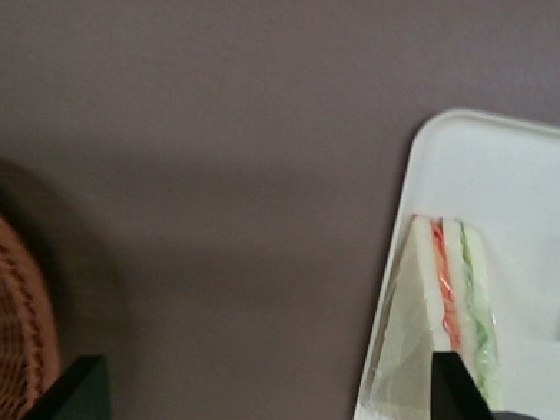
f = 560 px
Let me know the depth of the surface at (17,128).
~0.413 meters
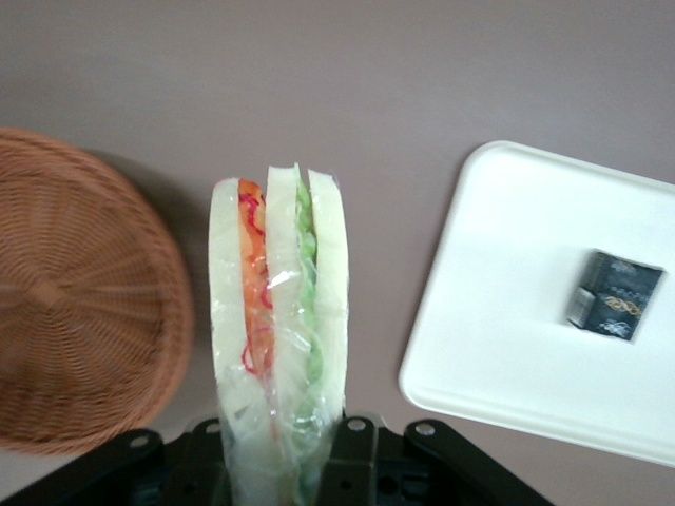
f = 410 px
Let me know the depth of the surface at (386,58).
~0.347 meters
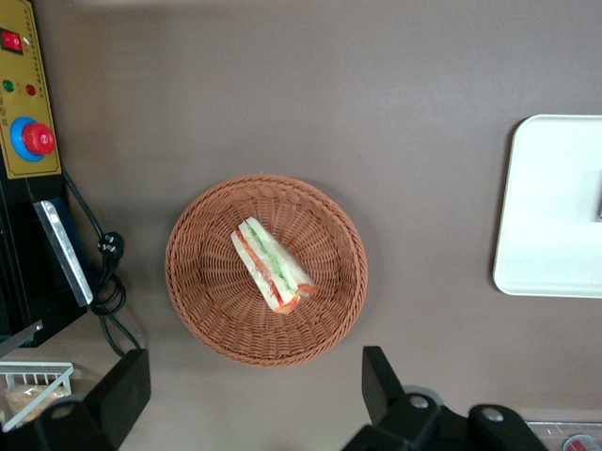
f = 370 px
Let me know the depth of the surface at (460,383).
~0.610 meters
